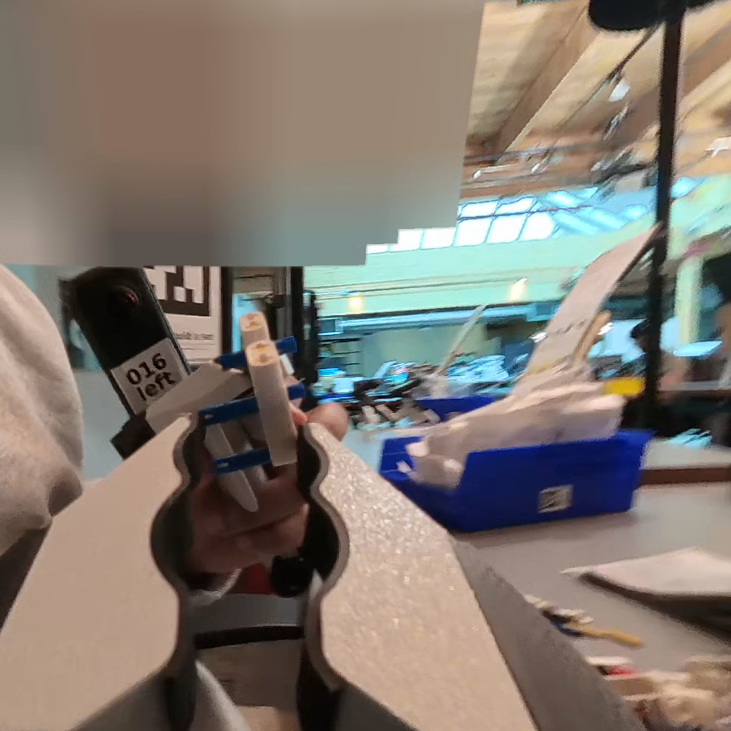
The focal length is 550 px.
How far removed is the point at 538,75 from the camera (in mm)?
5769

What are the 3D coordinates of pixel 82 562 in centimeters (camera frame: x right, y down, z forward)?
(-4.4, 3.1, 7.6)

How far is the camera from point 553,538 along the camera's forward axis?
667mm

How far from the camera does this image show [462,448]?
28.95 inches

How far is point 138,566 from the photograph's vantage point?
0.076m

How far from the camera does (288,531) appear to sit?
25.3 cm

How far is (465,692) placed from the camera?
0.215 feet

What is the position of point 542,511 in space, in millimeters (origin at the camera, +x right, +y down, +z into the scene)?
(217, 201, 748)

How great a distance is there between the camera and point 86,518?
0.279ft

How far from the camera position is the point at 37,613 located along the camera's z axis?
65 mm

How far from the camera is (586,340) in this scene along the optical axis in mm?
1457
